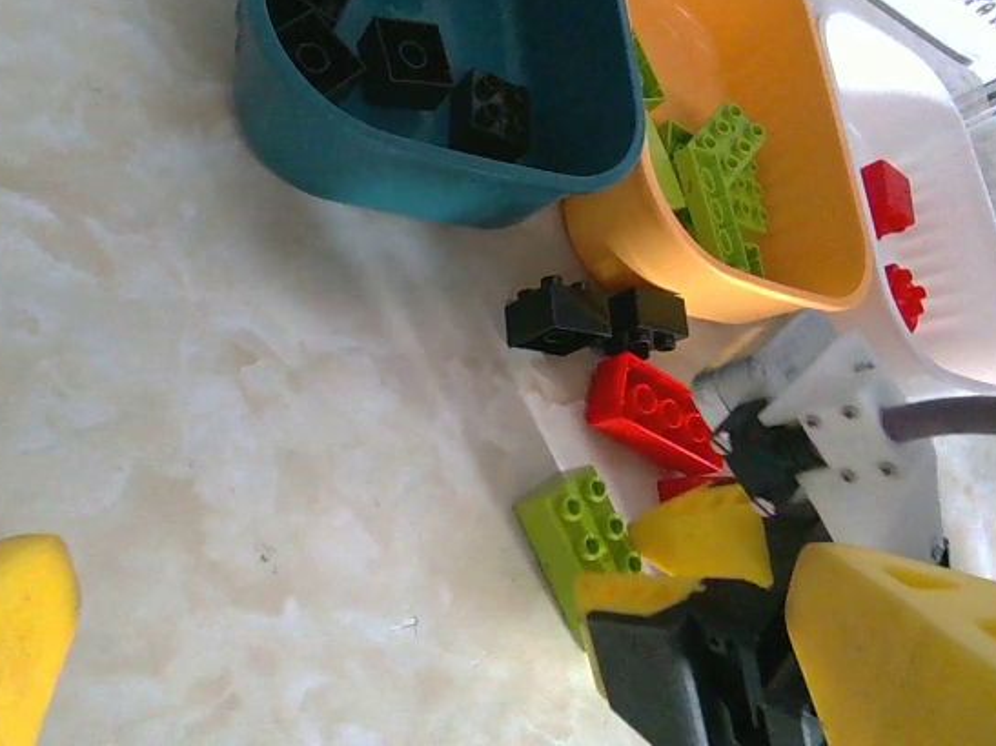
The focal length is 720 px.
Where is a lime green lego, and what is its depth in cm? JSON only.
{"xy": [574, 528], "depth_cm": 27.1}
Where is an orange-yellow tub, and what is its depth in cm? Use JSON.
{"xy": [723, 22], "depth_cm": 45.1}
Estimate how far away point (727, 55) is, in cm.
45.3
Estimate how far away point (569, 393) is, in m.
0.319
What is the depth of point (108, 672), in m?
0.199
